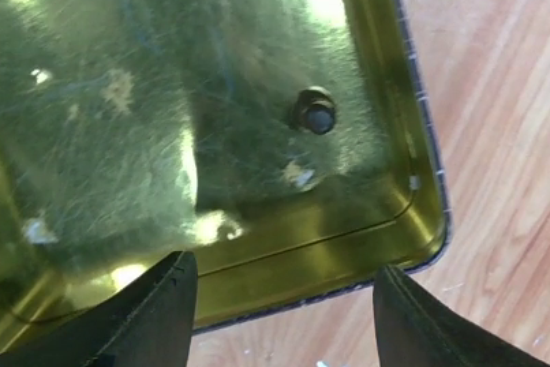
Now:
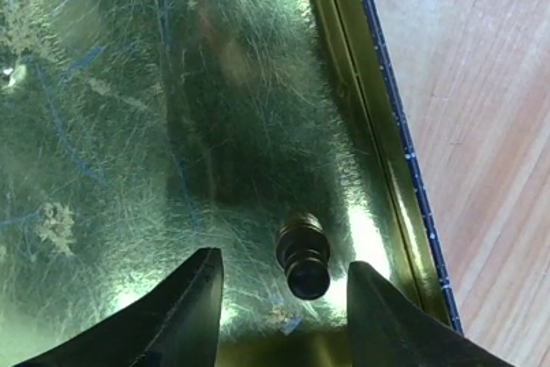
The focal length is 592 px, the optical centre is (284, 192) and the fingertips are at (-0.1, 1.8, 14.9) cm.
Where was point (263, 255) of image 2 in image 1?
[283, 117]
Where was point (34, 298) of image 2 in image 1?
[97, 150]
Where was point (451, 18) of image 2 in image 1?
out of view
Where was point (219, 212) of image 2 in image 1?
[248, 79]
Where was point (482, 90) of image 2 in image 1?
out of view
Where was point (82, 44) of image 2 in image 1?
out of view
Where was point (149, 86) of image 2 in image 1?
out of view
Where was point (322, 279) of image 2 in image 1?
[329, 120]
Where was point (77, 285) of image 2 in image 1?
[132, 140]
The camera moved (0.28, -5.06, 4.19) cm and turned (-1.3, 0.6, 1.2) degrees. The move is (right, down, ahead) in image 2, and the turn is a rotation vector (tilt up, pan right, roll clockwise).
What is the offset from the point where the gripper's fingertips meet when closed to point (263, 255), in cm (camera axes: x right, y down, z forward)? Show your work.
Match in image 1: (283, 117)
Lens distortion: small
Without the rotation = (283, 117) rotated by (1.3, -0.6, -1.2) degrees = (275, 103)
Disparity in y = 103 - 255 = -152 px
Pixels from centre = 103 - 192 = -89 px
Depth = (focal length · move down - pixels from centre · move ahead) / disparity = (592 · (-5.06) - (-89) · 4.19) / (-152) = (-2995.52 - (-372.91)) / (-152) = -2622.61 / (-152) = 17.3 cm
Right of the camera = (x - centre x) · depth / focal length = (263 - 284) · 17.3 / 592 = -0.6 cm
Down from the camera = (y - centre y) · depth / focal length = (255 - 192) · 17.3 / 592 = 1.8 cm
From the fingertips = (right, down, depth) - fingertips = (-0.6, 1.8, 17.3) - (-0.1, 1.8, 14.9) = (-0.5, 0.0, 2.4) cm
Is that point where the fingertips would close? no
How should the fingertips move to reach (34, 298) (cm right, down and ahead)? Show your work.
Match in image 1: (97, 150)
Lens distortion: small
Without the rotation = (97, 150) rotated by (1.3, -0.6, -1.2) degrees = (89, 140)
Disparity in y = 140 - 298 = -158 px
Pixels from centre = 140 - 192 = -52 px
Depth = (focal length · move down - pixels from centre · move ahead) / disparity = (592 · (-5.06) - (-52) · 4.19) / (-158) = (-2995.52 - (-217.88)) / (-158) = -2777.64 / (-158) = 17.6 cm
Right of the camera = (x - centre x) · depth / focal length = (34 - 284) · 17.6 / 592 = -7.4 cm
Down from the camera = (y - centre y) · depth / focal length = (298 - 192) · 17.6 / 592 = 3.2 cm
From the fingertips = (right, down, depth) - fingertips = (-7.4, 3.2, 17.6) - (-0.1, 1.8, 14.9) = (-7.3, 1.4, 2.7) cm
Is that point where the fingertips would close? no
